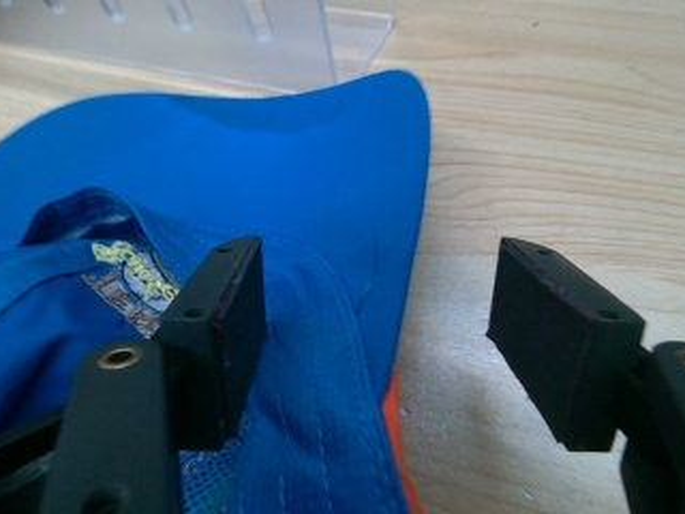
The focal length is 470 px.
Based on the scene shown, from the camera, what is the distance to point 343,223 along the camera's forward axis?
0.146 meters

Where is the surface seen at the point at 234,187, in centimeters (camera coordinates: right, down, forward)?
(-4.0, -2.5, 17.0)

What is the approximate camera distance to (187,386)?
70 mm

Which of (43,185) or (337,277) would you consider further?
(43,185)

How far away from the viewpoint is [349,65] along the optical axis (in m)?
0.205

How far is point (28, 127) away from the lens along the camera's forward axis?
0.205m

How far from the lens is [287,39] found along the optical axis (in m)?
0.174

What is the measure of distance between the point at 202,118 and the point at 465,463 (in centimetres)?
16.1

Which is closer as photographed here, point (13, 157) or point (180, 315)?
point (180, 315)

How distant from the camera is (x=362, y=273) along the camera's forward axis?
129 millimetres

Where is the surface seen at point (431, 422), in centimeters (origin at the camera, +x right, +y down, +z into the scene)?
(2.3, 4.4, 12.3)

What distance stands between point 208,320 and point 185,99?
16.3 centimetres

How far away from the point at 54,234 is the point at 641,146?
0.672 feet

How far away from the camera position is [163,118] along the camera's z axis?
7.75 inches

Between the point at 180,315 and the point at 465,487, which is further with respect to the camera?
the point at 465,487

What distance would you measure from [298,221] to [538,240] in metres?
0.077

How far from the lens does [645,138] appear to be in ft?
0.533
